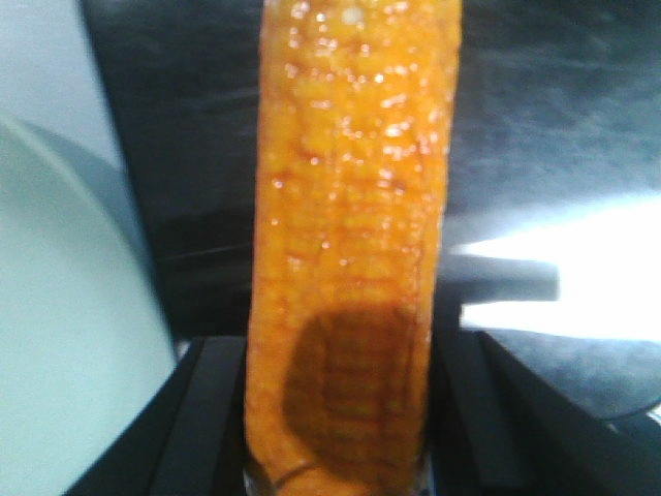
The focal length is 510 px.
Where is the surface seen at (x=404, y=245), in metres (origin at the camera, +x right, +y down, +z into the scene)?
(0.013, 0.002, 0.089)

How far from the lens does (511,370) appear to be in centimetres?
9.5

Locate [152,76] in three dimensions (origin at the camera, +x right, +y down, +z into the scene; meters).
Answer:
(-0.042, -0.038, 0.124)

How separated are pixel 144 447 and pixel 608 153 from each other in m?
0.114

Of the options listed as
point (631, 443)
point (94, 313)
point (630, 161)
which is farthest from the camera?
point (94, 313)

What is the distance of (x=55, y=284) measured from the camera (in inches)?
6.84

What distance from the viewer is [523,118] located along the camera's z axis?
119 mm

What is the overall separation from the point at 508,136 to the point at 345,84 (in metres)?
0.053

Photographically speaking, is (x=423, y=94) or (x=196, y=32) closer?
(x=423, y=94)

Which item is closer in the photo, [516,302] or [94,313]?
[516,302]

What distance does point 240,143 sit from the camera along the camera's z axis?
0.126m

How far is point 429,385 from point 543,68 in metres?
0.075

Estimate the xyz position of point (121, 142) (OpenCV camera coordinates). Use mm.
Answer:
(-52, -24, 129)

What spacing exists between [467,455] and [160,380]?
12.1cm

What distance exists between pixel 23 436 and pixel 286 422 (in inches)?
5.81

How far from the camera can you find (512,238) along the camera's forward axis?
126 millimetres

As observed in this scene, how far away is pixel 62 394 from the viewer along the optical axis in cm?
18.4

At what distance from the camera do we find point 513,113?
119mm

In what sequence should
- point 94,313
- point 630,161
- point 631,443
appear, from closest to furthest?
point 631,443, point 630,161, point 94,313

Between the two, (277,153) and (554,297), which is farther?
(554,297)

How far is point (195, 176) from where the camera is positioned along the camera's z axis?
0.129 m

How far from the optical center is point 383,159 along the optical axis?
0.086 m

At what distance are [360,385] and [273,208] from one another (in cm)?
3.5
